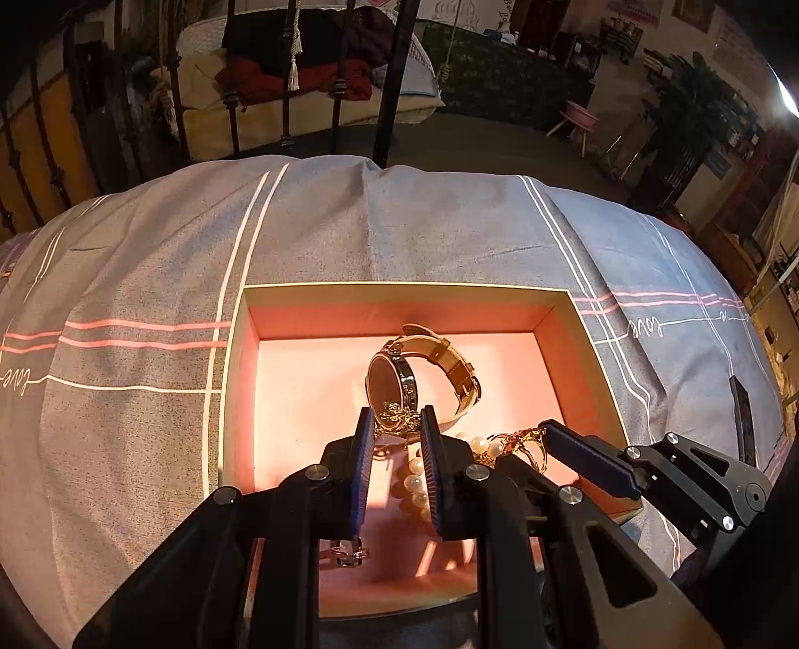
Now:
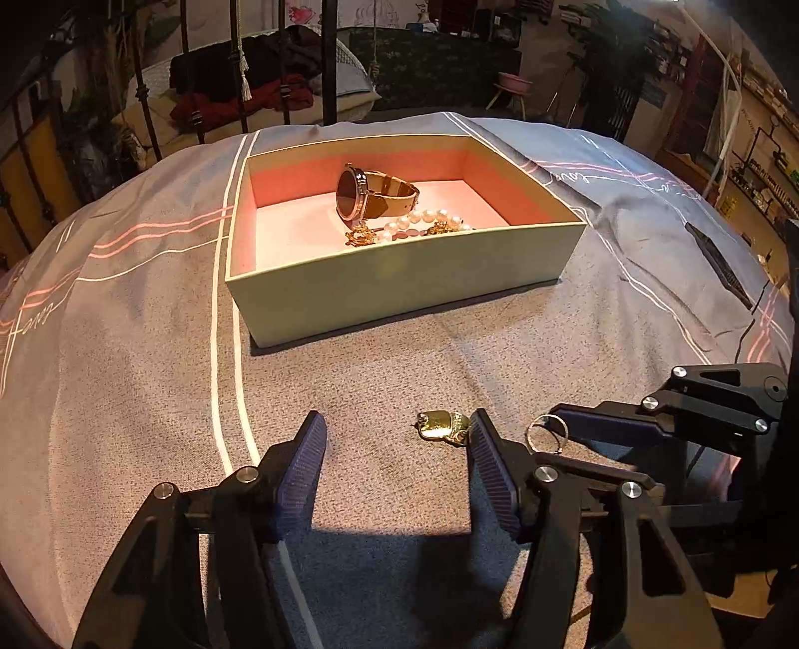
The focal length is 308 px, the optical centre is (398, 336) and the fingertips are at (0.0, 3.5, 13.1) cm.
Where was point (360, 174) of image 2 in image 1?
[407, 374]
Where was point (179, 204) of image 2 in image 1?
[162, 292]
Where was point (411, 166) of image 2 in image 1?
[473, 317]
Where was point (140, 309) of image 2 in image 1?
[122, 482]
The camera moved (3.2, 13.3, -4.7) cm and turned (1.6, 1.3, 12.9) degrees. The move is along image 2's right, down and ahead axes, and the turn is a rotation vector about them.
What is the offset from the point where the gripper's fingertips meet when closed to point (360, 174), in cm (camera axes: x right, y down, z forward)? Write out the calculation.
In image 1: (407, 374)
Lens distortion: too large to triangulate
Depth by eye ≈ 18.4 cm
Right of the camera ≈ -2.5 cm
Down from the camera ≈ -10.8 cm
Offset = (right, down, depth) − fingertips = (-2.5, -10.8, 18.4) − (0.0, 3.5, 13.1) = (-2.5, -14.3, 5.3) cm
Between the fingers? no
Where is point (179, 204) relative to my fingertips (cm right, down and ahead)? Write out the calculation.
In image 1: (162, 292)
Lens distortion: too large to triangulate
Depth by eye ≈ 20.9 cm
Right of the camera ≈ -20.1 cm
Down from the camera ≈ -12.1 cm
Offset = (right, down, depth) − fingertips = (-20.1, -12.1, 20.9) − (0.0, 3.5, 13.1) = (-20.1, -15.6, 7.8) cm
Between the fingers? no
